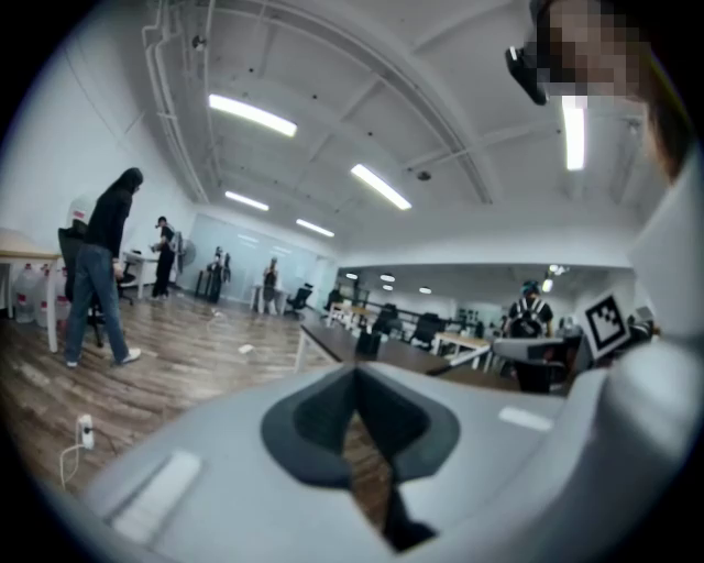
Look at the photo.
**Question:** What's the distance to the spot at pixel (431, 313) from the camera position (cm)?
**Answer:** 309.8cm

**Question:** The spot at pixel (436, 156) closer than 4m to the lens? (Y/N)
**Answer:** Y

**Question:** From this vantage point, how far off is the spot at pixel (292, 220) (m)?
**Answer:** 5.527m

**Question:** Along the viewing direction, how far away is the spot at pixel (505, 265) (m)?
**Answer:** 2.306m

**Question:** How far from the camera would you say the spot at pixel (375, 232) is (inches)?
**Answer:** 205.9in

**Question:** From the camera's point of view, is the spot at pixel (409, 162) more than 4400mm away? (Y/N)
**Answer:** N

